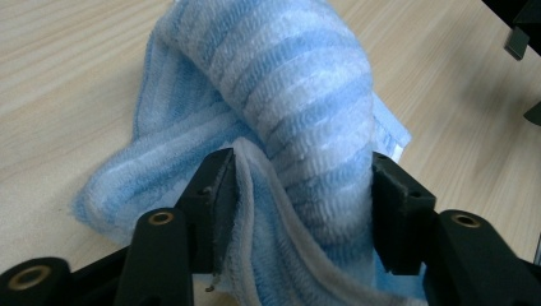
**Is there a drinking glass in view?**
No, there isn't one.

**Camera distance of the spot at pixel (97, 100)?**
~142 millimeters.

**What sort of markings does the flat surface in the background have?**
It has a pale, streaky wood-grain pattern.

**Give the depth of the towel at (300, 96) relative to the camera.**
~78 millimeters.

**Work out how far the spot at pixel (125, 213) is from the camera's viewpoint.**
~90 millimeters.

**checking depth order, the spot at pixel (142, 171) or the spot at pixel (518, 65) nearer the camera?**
The spot at pixel (142, 171).

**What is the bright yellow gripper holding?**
The gripper is black, not yellow.

